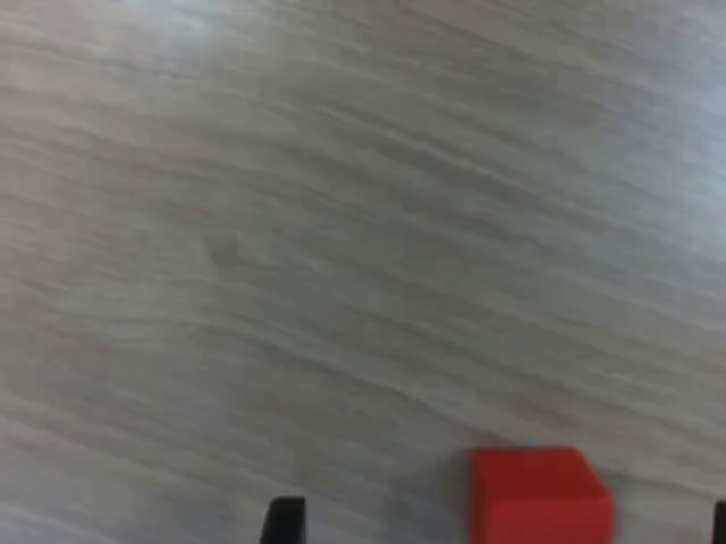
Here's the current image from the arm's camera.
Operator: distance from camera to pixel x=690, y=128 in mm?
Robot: 157 millimeters.
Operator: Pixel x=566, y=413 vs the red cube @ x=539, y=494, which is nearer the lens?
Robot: The red cube @ x=539, y=494.
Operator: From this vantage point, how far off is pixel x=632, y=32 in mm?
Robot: 154 millimeters.
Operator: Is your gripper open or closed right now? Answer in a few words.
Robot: It is open
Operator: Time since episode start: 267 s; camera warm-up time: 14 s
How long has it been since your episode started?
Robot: It has been 267 seconds since the episode started.
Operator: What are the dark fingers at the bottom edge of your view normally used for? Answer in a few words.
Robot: Gripping and holding objects
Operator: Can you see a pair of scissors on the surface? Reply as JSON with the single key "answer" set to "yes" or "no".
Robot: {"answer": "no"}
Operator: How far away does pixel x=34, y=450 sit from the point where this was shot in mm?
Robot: 168 millimeters.
